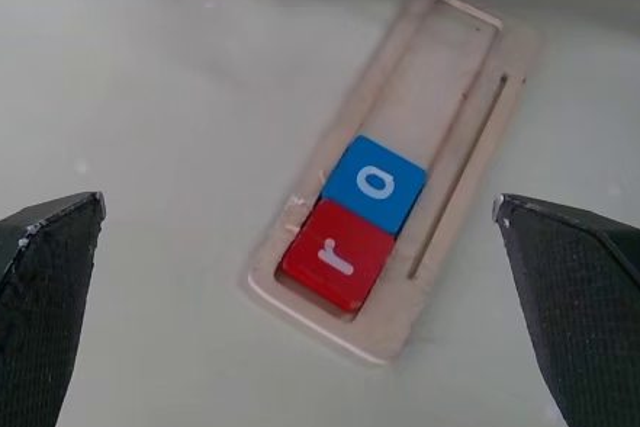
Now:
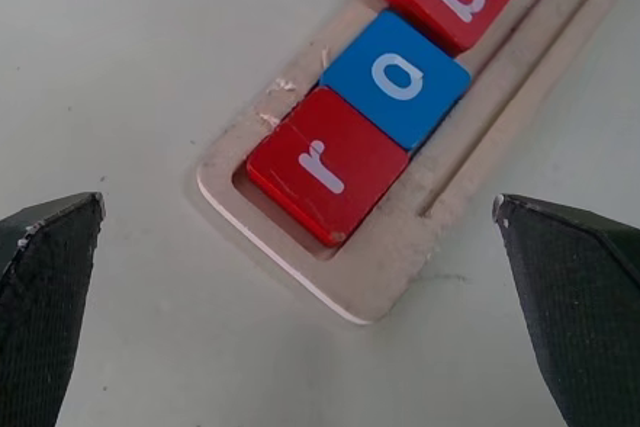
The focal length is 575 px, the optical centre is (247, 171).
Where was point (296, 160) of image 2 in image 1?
[317, 255]
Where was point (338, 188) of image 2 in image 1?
[350, 270]
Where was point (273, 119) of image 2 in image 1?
[295, 228]
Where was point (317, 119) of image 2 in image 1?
[325, 223]
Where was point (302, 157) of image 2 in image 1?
[320, 252]
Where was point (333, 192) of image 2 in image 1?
[346, 274]
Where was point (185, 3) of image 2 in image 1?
[229, 142]
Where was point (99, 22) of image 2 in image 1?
[170, 159]
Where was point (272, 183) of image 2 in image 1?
[299, 273]
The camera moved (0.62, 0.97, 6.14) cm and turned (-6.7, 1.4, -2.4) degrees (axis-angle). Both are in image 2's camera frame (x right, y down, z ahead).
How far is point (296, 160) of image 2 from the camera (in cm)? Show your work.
Match in image 1: (317, 255)
Lens distortion: small
Corrected for the turn = (317, 255) rotated by (6.7, -1.4, 2.4) degrees = (300, 190)
Disparity in y = 190 − 160 = 30 px
Pixels from centre = 190 − 171 = 19 px
Depth = (focal length × move down − pixels from centre × move ahead) ÷ disparity = (575 × 0.97 − 19 × 6.14) ÷ 30 = (557.75 − 116.66) ÷ 30 = 441.09 ÷ 30 = 14.7 cm
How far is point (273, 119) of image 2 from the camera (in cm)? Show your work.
Match in image 1: (295, 228)
Lens distortion: small
Corrected for the turn = (295, 228) rotated by (6.7, -1.4, 2.4) degrees = (280, 162)
Disparity in y = 162 − 119 = 43 px
Pixels from centre = 162 − 171 = -9 px
Depth = (focal length × move down − pixels from centre × move ahead) ÷ disparity = (575 × 0.97 − (-9) × 6.14) ÷ 43 = (557.75 − (-55.26)) ÷ 43 = 613.01 ÷ 43 = 14.3 cm
